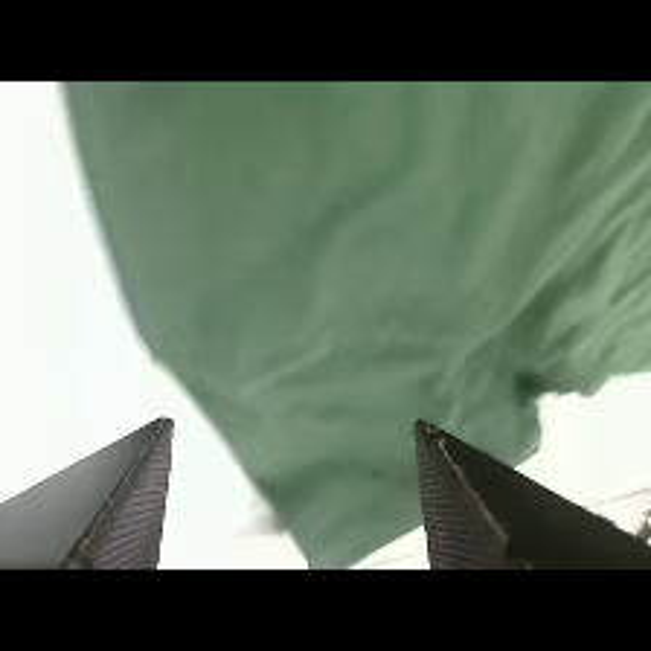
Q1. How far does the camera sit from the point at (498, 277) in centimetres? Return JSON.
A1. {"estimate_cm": 33.3}

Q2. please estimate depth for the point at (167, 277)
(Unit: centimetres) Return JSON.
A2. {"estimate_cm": 23.9}

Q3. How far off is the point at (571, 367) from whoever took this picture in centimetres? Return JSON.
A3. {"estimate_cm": 42.2}

